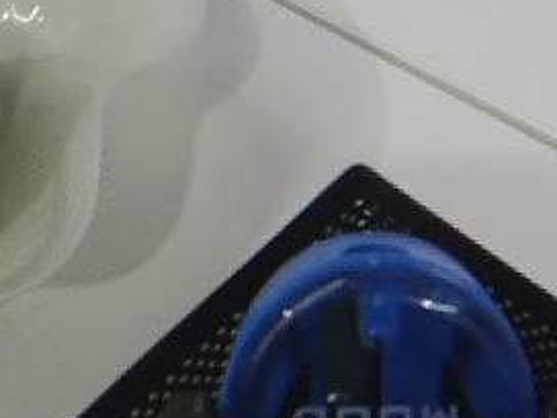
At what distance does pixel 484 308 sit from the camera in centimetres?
10.9

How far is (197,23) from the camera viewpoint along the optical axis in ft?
0.819

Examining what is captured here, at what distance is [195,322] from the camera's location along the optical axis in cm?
13.6

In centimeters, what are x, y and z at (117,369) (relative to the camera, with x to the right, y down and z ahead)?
(-4.0, 4.0, 25.7)

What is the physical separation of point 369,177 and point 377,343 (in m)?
0.043

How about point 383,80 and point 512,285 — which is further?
point 383,80

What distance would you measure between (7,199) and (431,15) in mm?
138

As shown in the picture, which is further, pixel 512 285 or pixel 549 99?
pixel 549 99

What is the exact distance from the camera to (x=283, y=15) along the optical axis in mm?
322

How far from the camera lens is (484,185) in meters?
0.273

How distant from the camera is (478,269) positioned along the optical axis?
13.7cm

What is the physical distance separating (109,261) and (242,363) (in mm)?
170

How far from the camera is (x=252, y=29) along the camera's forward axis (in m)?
0.319

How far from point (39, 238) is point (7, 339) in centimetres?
2.8

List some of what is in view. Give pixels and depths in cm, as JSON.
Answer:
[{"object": "blue pencil sharpener", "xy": [377, 412], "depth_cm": 10.9}]

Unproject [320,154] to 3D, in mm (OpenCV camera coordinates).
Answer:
(12, -16, 287)

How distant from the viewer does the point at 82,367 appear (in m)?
0.259
